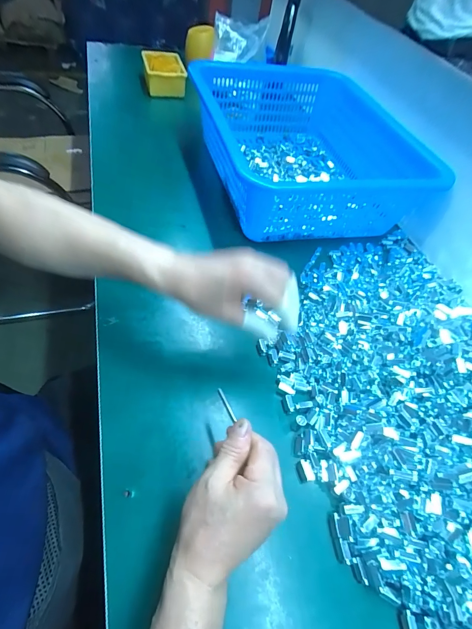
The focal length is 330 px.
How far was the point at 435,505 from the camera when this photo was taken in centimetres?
31.2

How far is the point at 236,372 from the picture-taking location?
1.380 feet

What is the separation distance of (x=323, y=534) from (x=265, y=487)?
119 mm

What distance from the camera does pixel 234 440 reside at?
0.926ft

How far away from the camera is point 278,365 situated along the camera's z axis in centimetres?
42.4

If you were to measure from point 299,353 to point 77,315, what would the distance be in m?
1.16

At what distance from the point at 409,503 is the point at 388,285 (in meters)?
0.32

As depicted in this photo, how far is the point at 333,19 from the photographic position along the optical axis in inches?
35.94

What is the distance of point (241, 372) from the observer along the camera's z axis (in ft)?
1.38

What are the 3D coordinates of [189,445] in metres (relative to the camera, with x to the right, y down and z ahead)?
(-0.053, 0.148, 0.349)

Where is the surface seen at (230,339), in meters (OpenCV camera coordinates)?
(-0.009, 0.037, 0.442)

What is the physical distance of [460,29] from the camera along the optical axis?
131.0 cm

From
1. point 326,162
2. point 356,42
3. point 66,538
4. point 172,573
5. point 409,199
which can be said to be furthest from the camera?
point 356,42

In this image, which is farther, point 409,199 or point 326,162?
point 326,162

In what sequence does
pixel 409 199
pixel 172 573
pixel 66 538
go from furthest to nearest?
pixel 409 199
pixel 66 538
pixel 172 573

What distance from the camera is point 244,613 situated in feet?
0.85

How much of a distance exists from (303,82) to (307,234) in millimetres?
428

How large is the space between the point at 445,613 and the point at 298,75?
927 mm

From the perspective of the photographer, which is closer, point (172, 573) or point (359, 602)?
point (172, 573)

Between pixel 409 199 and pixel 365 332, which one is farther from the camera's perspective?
pixel 409 199

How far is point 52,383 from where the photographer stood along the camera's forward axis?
1.777ft

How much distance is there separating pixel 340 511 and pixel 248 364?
19.1cm

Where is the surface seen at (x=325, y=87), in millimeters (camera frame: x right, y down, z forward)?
(200, -511, 808)
